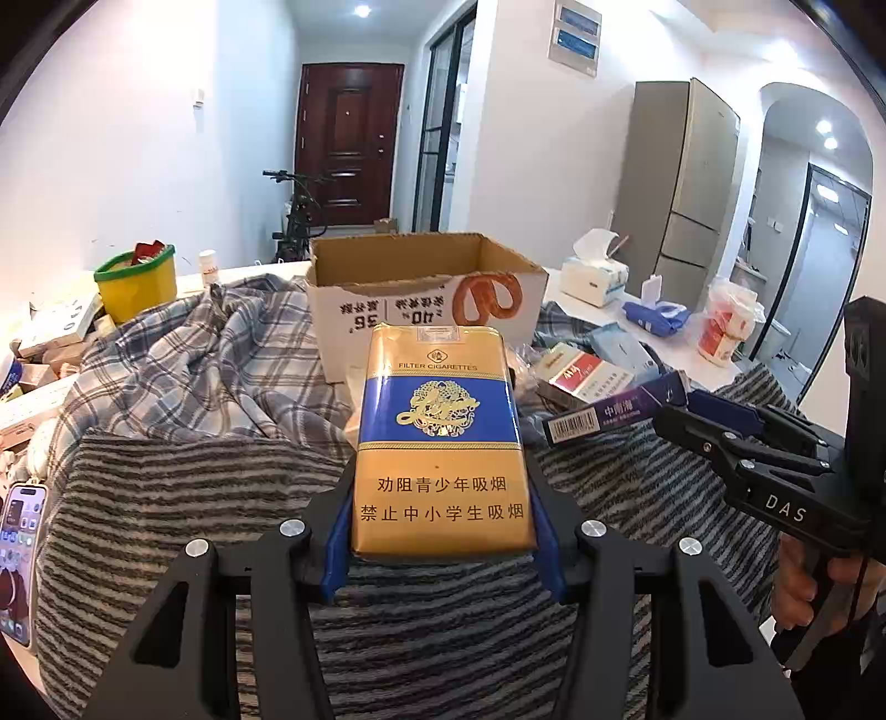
(1) Which way in the image should the gold-and-blue cigarette pack be dragged so it ends up nearer the small white bottle near 207,258, left or right? Return JSON.
Solution: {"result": "left"}
(2) Is it wrong to say that the small white bottle near 207,258 sits left of the gold-and-blue cigarette pack from the camera's point of view? Return JSON.
Solution: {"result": "no"}
(3) If the two were slid sideways, each keeping its distance from the camera, until they overlapped in the picture, which of the gold-and-blue cigarette pack or the small white bottle near 207,258 would be partly hidden? Return JSON.
Solution: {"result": "the small white bottle"}
(4) Between saying the tissue box near 598,281 is on the photo's right and saying it is on the photo's left, which is the mistake, the second or the first? Return JSON.
Solution: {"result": "the second"}
(5) Dragging both straight at the camera, does the gold-and-blue cigarette pack reach it before the small white bottle near 207,258? Return JSON.
Solution: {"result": "yes"}
